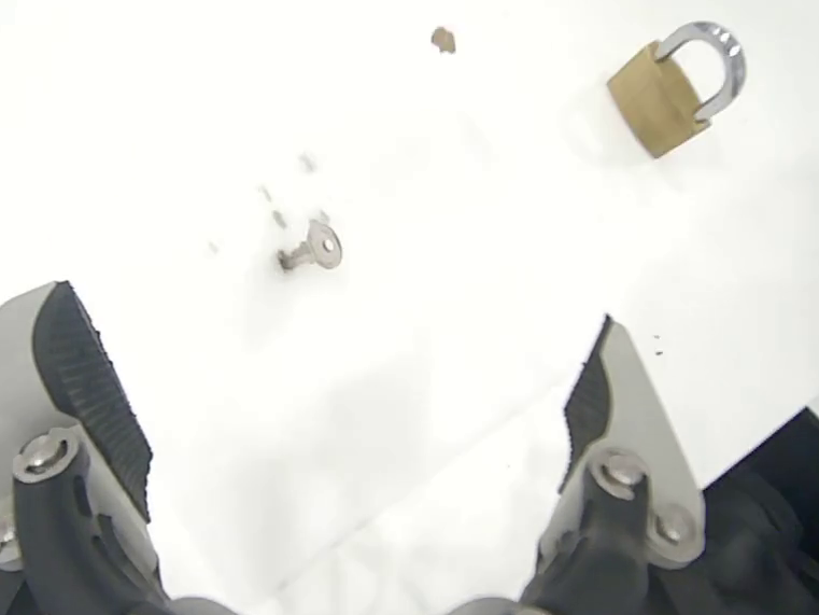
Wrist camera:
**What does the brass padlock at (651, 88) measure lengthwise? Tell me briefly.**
2.3 inches end to end.

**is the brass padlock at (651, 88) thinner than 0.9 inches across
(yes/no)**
no

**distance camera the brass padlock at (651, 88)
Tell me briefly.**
Close to 8.8 inches.

